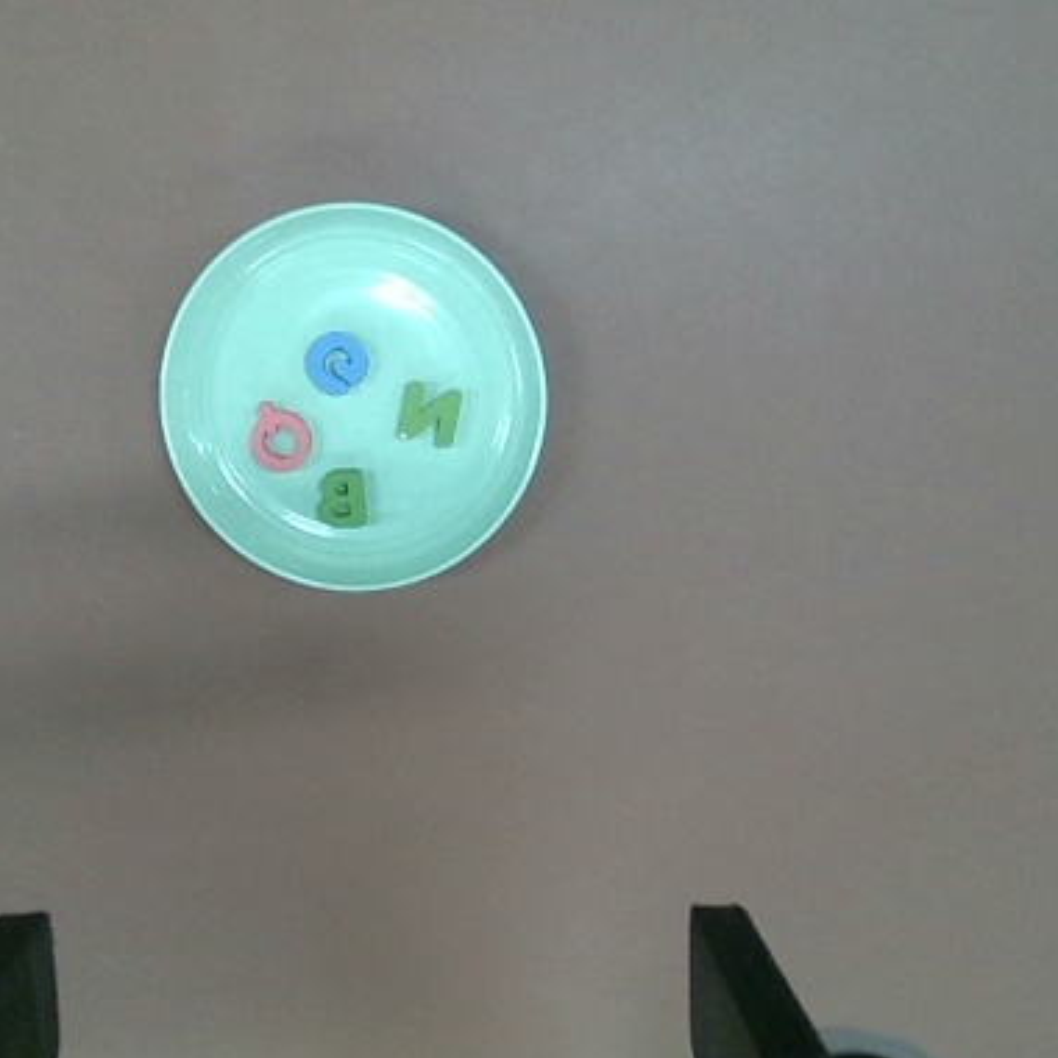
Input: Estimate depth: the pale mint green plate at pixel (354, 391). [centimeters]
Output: Somewhere near 57.2 cm.
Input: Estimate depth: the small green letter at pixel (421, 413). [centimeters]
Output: Somewhere near 57.1 cm.
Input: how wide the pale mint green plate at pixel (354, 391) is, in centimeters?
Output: Around 19.6 cm across.
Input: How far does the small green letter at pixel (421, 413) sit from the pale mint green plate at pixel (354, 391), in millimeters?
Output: The distance is about 37 mm.
